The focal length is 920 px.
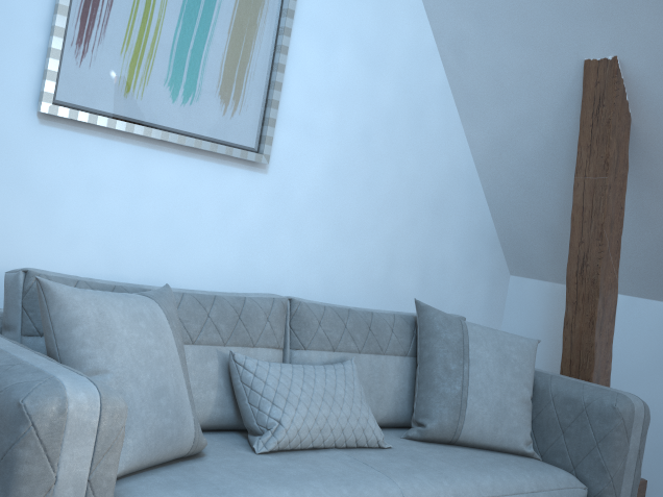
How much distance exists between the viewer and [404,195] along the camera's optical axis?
4.23m

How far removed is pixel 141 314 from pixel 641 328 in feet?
8.91

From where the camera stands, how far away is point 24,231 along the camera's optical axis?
3.03 m

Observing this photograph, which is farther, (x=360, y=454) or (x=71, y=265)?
(x=71, y=265)

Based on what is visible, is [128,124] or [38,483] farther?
[128,124]

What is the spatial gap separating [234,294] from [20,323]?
2.38ft

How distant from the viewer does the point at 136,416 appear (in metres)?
2.21

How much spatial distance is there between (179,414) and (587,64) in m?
2.30

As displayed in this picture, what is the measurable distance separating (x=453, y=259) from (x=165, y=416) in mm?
2477

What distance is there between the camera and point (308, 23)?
12.2ft

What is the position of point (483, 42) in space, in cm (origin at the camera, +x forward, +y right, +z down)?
(405, 66, -90)

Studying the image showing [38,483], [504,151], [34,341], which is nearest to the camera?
[38,483]

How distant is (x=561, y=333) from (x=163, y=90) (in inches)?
93.8

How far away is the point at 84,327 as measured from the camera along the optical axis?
219 centimetres

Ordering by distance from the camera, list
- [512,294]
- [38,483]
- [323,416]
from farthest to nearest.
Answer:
1. [512,294]
2. [323,416]
3. [38,483]

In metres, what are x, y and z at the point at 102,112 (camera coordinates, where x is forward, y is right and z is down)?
(3.13, -0.78, -0.47)

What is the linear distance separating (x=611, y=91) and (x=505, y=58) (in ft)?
1.79

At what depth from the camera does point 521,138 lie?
423 cm

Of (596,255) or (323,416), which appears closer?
(323,416)

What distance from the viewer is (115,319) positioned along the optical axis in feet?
7.40

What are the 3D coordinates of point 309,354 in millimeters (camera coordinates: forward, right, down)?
(3073, -75, 353)

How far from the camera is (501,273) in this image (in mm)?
4789

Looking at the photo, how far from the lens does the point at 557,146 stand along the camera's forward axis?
4.11 metres
